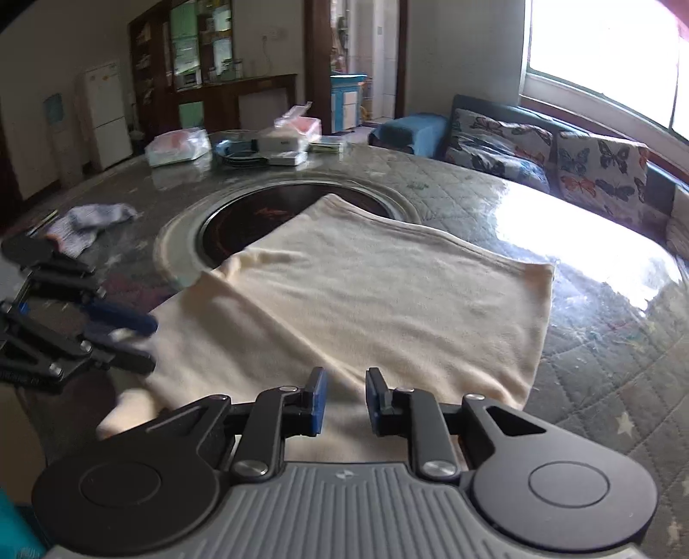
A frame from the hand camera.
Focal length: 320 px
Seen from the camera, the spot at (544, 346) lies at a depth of 22.2 cm.
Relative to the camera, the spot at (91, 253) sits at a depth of 32.8 cm.
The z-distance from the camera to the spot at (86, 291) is 17.1 cm.
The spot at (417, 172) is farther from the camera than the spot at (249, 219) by 13.2 cm.
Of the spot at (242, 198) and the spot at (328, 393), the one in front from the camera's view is the spot at (328, 393).
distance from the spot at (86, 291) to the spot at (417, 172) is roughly 50.3 cm
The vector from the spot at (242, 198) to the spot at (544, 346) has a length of 41.3 cm.
